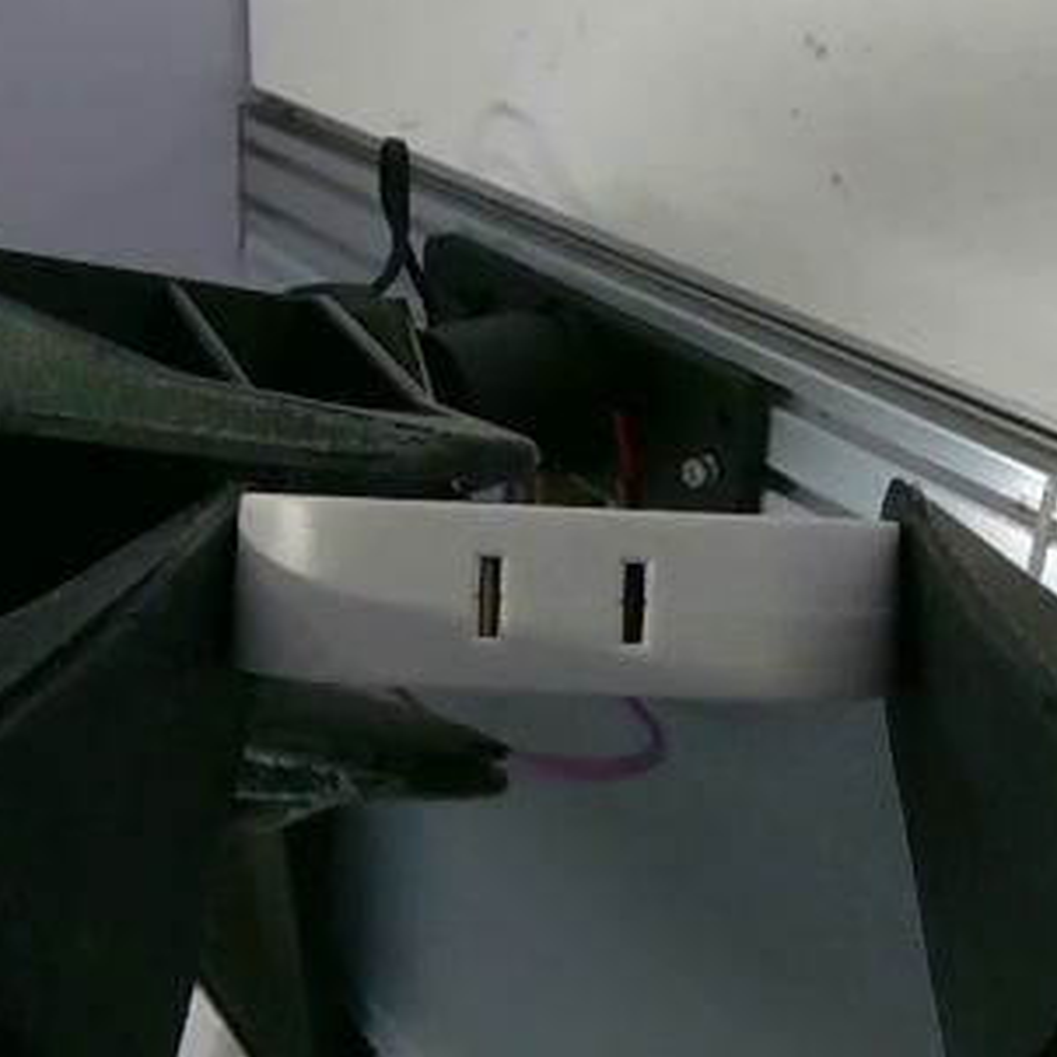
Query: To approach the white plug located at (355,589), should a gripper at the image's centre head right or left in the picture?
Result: left
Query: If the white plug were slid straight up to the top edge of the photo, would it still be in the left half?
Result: yes
